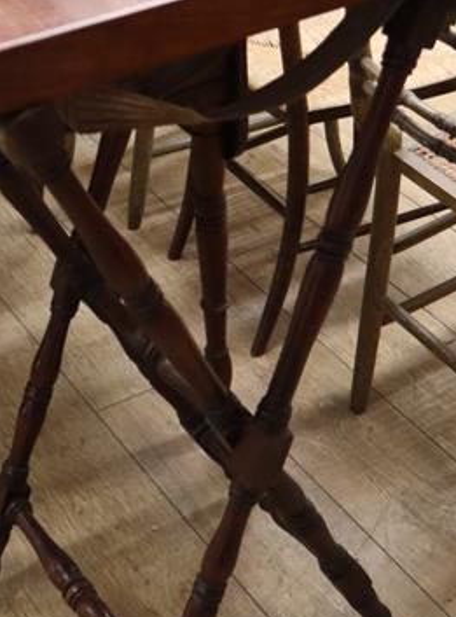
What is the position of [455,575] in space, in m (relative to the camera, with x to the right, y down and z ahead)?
(0.31, 0.36, 1.85)

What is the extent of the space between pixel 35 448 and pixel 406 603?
0.63 meters

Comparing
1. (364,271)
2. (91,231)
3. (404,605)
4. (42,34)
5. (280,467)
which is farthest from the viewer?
(364,271)

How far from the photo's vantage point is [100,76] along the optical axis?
1067 mm

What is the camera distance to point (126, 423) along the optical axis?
2.13 metres

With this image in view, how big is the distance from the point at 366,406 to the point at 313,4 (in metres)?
1.06

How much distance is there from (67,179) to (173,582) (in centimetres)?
85

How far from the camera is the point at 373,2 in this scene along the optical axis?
51.9 inches

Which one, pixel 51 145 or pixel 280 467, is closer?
pixel 51 145

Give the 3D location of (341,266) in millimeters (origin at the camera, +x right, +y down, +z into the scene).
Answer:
(118, -44, 1392)

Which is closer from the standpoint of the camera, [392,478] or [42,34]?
[42,34]

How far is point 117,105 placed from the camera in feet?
4.02

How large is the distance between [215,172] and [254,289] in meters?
0.56

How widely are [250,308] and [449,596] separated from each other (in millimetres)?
697

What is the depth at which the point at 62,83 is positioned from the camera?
1047 millimetres

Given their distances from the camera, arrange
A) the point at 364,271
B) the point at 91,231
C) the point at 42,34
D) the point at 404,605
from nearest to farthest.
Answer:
the point at 42,34 < the point at 91,231 < the point at 404,605 < the point at 364,271

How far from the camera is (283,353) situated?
4.67 ft

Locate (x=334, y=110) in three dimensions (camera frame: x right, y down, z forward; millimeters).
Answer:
(185, -343, 2307)

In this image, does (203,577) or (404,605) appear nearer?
(203,577)

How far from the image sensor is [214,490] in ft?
6.59

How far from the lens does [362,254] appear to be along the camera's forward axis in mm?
2466

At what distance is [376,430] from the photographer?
208 centimetres

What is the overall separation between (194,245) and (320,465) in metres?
0.62
